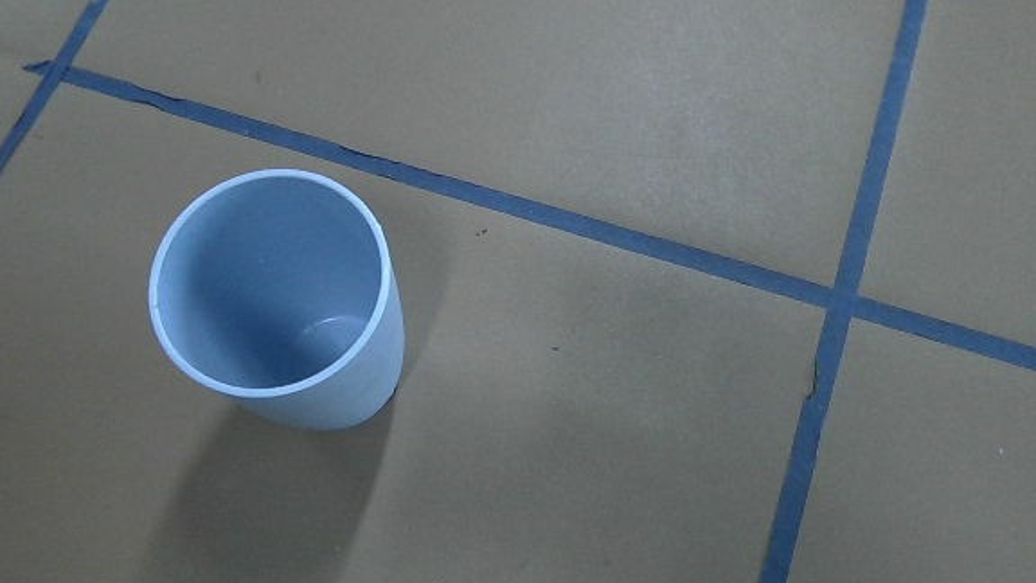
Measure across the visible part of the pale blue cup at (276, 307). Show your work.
Physical size ≈ 8.4 cm
Opposite edges: (276, 170), (276, 420)
Size in pixels = 420 - 170 = 250 px
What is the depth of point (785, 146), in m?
0.386
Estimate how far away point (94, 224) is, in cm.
39.8
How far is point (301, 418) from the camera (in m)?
0.297
